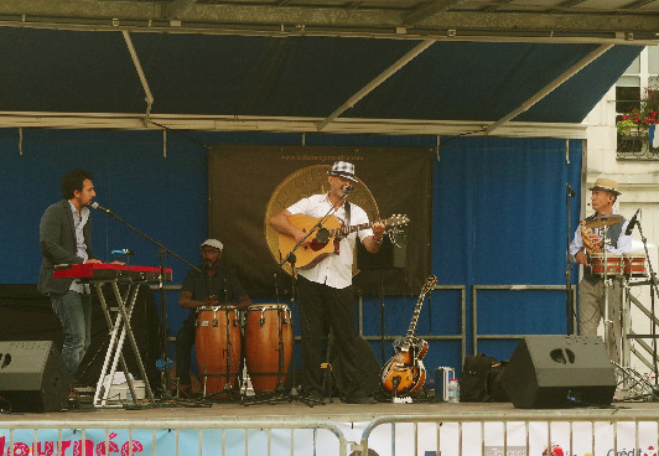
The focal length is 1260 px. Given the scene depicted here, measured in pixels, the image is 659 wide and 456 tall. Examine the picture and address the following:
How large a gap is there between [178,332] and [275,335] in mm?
1358

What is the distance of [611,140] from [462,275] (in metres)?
9.26

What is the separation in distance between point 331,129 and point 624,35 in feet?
11.2

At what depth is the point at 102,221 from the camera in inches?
496

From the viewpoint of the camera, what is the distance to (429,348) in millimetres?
12860

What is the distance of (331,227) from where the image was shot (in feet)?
34.6

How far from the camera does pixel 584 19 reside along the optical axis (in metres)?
10.5

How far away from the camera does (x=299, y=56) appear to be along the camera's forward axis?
1132cm

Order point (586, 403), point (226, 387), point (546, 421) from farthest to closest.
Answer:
point (226, 387), point (586, 403), point (546, 421)

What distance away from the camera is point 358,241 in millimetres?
11092

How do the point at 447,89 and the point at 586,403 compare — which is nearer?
the point at 586,403

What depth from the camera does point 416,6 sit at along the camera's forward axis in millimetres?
9818

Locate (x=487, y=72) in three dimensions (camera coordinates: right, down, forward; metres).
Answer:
(1.48, -1.46, 11.86)

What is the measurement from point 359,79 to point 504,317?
3050mm

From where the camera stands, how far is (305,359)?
10.4 m

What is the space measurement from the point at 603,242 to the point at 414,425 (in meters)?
4.29

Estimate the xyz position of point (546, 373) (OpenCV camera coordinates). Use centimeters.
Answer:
(155, 104, 900)

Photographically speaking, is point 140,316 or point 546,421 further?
point 140,316

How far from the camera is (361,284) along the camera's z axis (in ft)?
42.2

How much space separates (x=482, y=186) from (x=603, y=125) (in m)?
8.94

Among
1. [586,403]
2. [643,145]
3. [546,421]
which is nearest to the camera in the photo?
[546,421]

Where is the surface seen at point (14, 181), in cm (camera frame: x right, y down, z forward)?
(-308, -45, 1237)

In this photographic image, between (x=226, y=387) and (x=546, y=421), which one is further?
(x=226, y=387)
